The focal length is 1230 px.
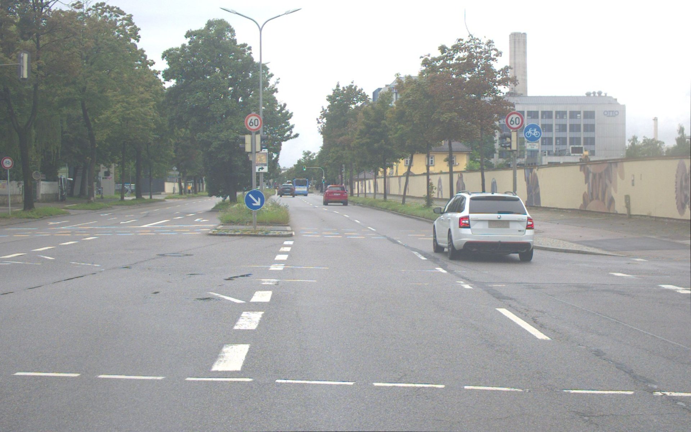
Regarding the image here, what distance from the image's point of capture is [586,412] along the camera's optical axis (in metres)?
8.54

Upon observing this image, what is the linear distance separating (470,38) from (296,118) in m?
30.2

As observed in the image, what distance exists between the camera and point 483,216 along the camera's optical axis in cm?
2454

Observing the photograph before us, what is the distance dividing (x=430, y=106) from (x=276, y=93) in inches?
779

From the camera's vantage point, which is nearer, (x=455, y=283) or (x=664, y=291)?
(x=664, y=291)

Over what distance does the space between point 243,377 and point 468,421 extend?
7.44 ft

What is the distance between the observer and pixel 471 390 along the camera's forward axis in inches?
368

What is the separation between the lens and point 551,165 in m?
62.5

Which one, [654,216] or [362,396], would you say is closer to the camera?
[362,396]

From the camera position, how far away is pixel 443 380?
383 inches

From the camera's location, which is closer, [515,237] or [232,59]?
[515,237]

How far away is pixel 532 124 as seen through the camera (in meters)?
39.4

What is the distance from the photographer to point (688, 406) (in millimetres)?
8697

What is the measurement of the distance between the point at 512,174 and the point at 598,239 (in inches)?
1558

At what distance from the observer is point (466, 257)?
82.8 feet

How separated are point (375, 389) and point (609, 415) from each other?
1842mm

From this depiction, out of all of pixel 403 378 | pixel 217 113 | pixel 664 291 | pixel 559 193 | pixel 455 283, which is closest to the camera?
pixel 403 378

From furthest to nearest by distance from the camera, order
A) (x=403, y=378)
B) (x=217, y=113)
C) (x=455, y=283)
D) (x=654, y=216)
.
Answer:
(x=217, y=113) → (x=654, y=216) → (x=455, y=283) → (x=403, y=378)

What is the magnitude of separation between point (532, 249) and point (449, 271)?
2935 mm

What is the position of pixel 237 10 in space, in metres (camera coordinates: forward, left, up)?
(62.13, 5.31, 10.07)

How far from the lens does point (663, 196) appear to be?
1735 inches

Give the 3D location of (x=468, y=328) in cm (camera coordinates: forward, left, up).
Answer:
(1348, -136, -127)

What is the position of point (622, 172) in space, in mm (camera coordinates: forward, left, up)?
(49388, -11177, 1548)
